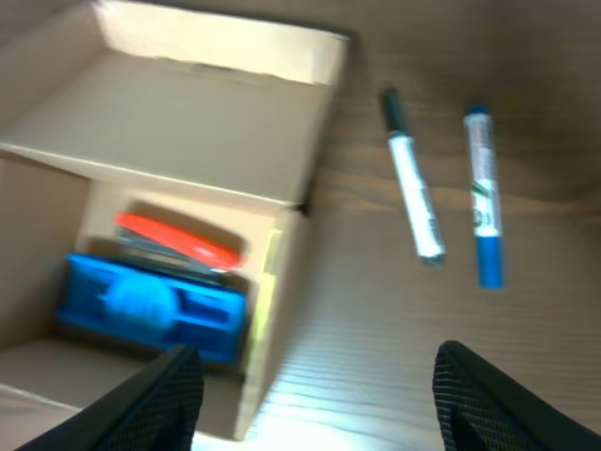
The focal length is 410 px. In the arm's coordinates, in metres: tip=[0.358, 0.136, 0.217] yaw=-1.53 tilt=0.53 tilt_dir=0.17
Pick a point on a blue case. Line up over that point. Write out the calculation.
Blue case: pixel (158, 311)
Spot straight below the gripper: (336, 296)
Error right in the image ≈ -0.132 m
Error up in the image ≈ -0.011 m
Image right, in the arm's axes = (cos(yaw), sin(yaw)) = (cos(-1.53), sin(-1.53)) = (0.041, -0.999)
Image up, in the arm's axes = (-sin(yaw), cos(yaw)) = (0.999, 0.041)
Move = error right · image right + error up · image up = -0.132 · (0.041, -0.999) + (-0.011) · (0.999, 0.041) = (-0.016, 0.131) m
Goal = tip + move = (0.358, 0.136) + (-0.016, 0.131) = (0.342, 0.267) m
Distance to move = √((-0.016)² + 0.131²) = 0.132 m
Lined up before the move (within 0.02 m)? 0.132 ≥ 0.02, so no
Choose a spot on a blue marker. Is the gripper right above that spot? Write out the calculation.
Blue marker: pixel (477, 119)
Spot straight below the gripper: (336, 296)
Error right in the image ≈ 0.108 m
Error up in the image ≈ 0.136 m
Image right, in the arm's axes = (cos(yaw), sin(yaw)) = (cos(-1.53), sin(-1.53)) = (0.041, -0.999)
Image up, in the arm's axes = (-sin(yaw), cos(yaw)) = (0.999, 0.041)
Move = error right · image right + error up · image up = 0.108 · (0.041, -0.999) + 0.136 · (0.999, 0.041) = (0.140, -0.102) m
Goal = tip + move = (0.358, 0.136) + (0.140, -0.102) = (0.498, 0.034) m
Distance to move = √(0.140² + (-0.102)²) = 0.173 m
Lined up (within 0.02 m)? 0.173 ≥ 0.02, so no
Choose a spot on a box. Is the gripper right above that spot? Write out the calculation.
Box: pixel (147, 107)
Spot straight below the gripper: (336, 296)
Error right in the image ≈ -0.129 m
Error up in the image ≈ 0.132 m
Image right, in the arm's axes = (cos(yaw), sin(yaw)) = (cos(-1.53), sin(-1.53)) = (0.041, -0.999)
Image up, in the arm's axes = (-sin(yaw), cos(yaw)) = (0.999, 0.041)
Move = error right · image right + error up · image up = -0.129 · (0.041, -0.999) + 0.132 · (0.999, 0.041) = (0.127, 0.134) m
Goal = tip + move = (0.358, 0.136) + (0.127, 0.134) = (0.485, 0.270) m
Distance to move = √(0.127² + 0.134²) = 0.185 m
Lined up (within 0.02 m)? 0.185 ≥ 0.02, so no
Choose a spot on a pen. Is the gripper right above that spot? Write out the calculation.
Pen: pixel (431, 249)
Spot straight below the gripper: (336, 296)
Error right in the image ≈ 0.072 m
Error up in the image ≈ 0.036 m
Image right, in the arm's axes = (cos(yaw), sin(yaw)) = (cos(-1.53), sin(-1.53)) = (0.041, -0.999)
Image up, in the arm's axes = (-sin(yaw), cos(yaw)) = (0.999, 0.041)
Move = error right · image right + error up · image up = 0.072 · (0.041, -0.999) + 0.036 · (0.999, 0.041) = (0.039, -0.070) m
Goal = tip + move = (0.358, 0.136) + (0.039, -0.070) = (0.397, 0.066) m
Distance to move = √(0.039² + (-0.070)²) = 0.080 m
Lined up (within 0.02 m)? 0.080 ≥ 0.02, so no
